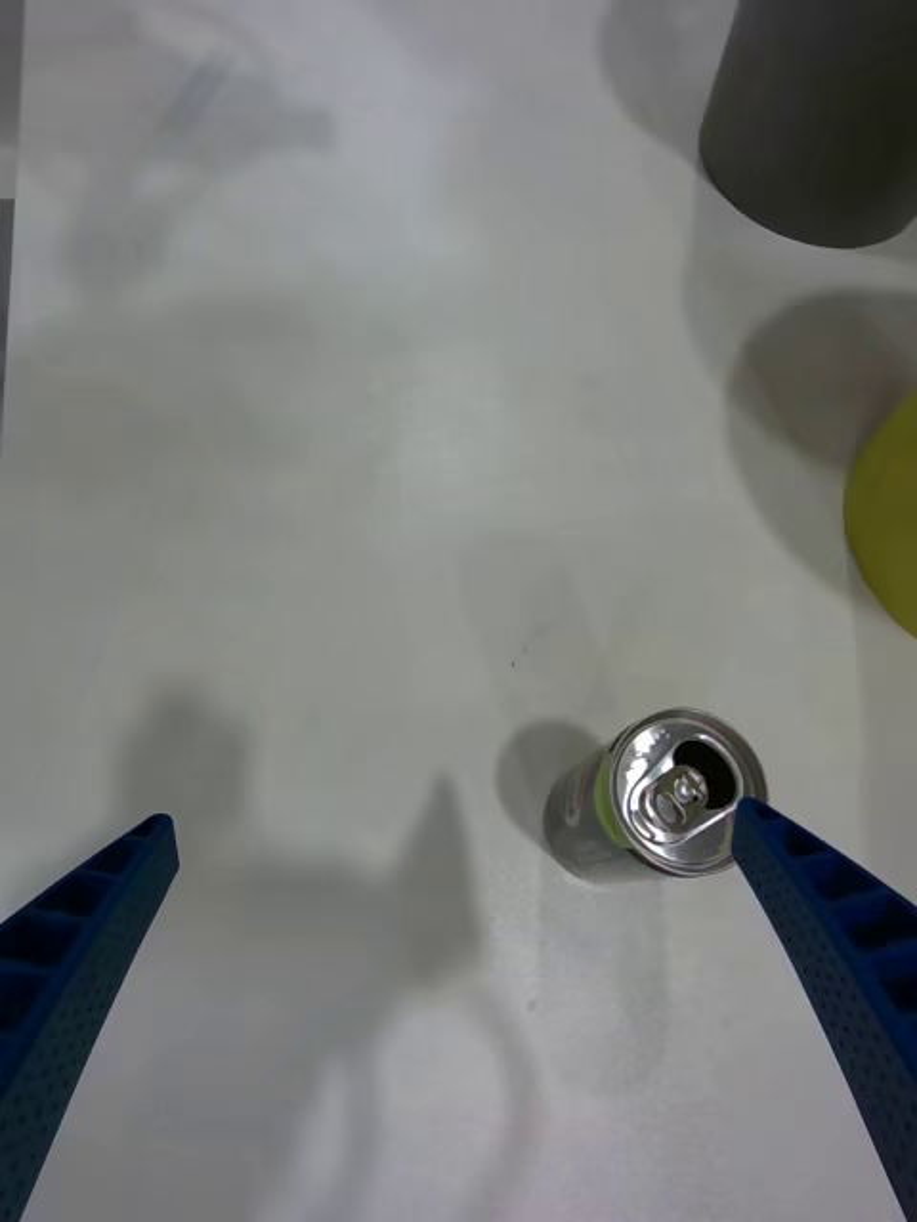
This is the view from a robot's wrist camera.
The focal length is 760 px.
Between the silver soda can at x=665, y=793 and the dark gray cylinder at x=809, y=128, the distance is 393 mm.
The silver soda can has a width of 47 mm.
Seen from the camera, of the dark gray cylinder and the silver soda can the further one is the dark gray cylinder.
